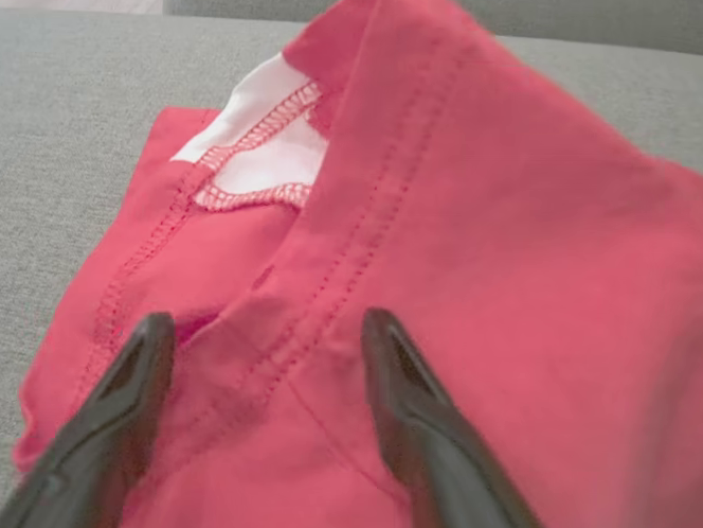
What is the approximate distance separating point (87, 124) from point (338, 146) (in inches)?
6.38

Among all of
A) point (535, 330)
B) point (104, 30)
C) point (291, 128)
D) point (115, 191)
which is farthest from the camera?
point (104, 30)

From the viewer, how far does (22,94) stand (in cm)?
23.1

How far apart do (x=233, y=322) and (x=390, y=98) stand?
0.053 m

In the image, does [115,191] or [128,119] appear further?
[128,119]

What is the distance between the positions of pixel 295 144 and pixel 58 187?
0.117m

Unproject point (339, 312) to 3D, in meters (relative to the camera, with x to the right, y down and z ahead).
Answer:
(-0.003, 0.010, 0.104)

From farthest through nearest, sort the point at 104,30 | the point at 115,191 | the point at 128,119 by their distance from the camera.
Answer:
the point at 104,30
the point at 128,119
the point at 115,191

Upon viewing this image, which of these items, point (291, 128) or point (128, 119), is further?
point (128, 119)

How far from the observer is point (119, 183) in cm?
19.2

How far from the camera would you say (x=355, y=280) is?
0.349 ft

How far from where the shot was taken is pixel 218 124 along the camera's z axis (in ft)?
0.452

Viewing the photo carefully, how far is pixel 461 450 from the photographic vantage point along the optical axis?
2.94 inches

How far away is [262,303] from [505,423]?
0.049 meters

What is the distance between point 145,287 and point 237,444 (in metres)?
0.041

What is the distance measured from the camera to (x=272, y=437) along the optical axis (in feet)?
0.323

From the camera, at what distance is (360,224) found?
0.353ft

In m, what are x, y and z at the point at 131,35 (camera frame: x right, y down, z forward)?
(-0.121, -0.127, 0.277)

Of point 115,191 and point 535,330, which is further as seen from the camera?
point 115,191

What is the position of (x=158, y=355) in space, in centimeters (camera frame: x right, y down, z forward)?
(-3.4, 1.6, 8.8)

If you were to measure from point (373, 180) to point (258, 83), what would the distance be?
0.168ft

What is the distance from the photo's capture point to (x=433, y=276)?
105 mm

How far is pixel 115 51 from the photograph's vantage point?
261 mm
